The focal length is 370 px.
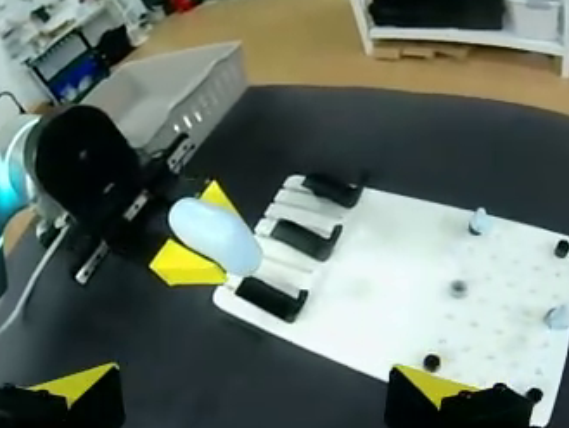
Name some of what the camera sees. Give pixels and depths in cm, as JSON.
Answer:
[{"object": "case", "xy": [215, 234], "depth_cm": 18.6}, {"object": "board", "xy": [431, 297], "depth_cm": 25.9}]

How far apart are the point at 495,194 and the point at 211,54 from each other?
1.569 ft

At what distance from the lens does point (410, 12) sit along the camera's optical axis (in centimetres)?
167.0

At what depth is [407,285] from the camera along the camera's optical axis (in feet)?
0.892

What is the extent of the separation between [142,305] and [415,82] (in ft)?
5.603

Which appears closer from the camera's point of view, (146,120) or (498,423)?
(498,423)

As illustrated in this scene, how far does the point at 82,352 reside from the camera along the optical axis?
0.340m

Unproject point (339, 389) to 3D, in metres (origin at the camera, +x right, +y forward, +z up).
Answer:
(0.041, 0.243, -0.126)

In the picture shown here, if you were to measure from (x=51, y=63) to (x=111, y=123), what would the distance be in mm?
3871

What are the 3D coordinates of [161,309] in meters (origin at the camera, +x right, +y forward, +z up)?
(-0.123, 0.344, -0.094)

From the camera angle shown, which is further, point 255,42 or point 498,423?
point 255,42

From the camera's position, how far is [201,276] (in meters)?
0.202

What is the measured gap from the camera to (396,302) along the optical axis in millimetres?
266

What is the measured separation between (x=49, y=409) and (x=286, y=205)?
31.4 cm

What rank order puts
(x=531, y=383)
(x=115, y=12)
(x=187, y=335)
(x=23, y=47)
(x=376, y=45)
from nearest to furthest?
(x=531, y=383) < (x=187, y=335) < (x=376, y=45) < (x=23, y=47) < (x=115, y=12)

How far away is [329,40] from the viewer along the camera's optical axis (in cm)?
219.5

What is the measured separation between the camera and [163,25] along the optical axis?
13.170 feet

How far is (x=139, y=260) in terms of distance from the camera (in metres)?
0.223
